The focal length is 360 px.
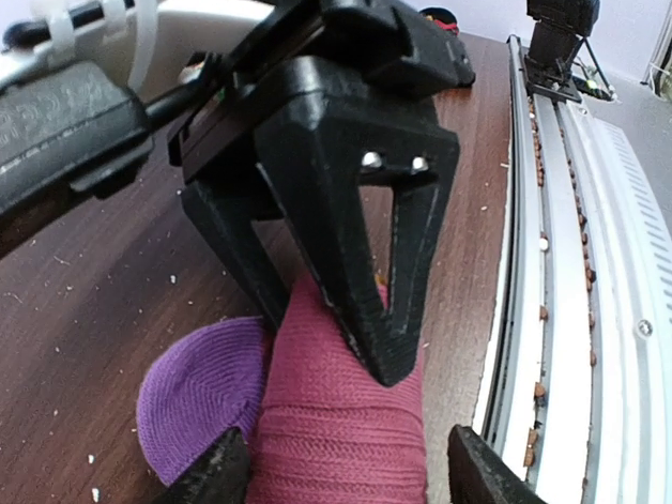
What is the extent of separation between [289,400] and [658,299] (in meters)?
0.212

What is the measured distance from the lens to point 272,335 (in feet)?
0.431

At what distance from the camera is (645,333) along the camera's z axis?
0.137 meters

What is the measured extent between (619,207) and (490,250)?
12.9 centimetres

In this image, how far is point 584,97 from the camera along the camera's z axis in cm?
33.9

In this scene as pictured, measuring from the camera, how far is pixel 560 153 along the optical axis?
252mm

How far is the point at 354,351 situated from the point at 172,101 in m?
0.082

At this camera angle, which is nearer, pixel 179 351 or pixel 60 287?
pixel 179 351

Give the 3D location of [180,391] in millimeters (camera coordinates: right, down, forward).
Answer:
(-52, 46, 106)

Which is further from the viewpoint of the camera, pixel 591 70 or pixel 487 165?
pixel 591 70

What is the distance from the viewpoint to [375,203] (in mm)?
205

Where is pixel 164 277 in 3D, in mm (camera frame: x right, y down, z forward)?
(-89, 13, 171)

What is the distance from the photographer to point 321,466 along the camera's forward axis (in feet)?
0.244

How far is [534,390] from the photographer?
0.425 feet

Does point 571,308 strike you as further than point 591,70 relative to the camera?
No

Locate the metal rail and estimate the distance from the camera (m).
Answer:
[573, 263], 0.175 m

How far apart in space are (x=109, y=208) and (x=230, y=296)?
0.408 feet

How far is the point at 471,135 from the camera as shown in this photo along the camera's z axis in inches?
10.33
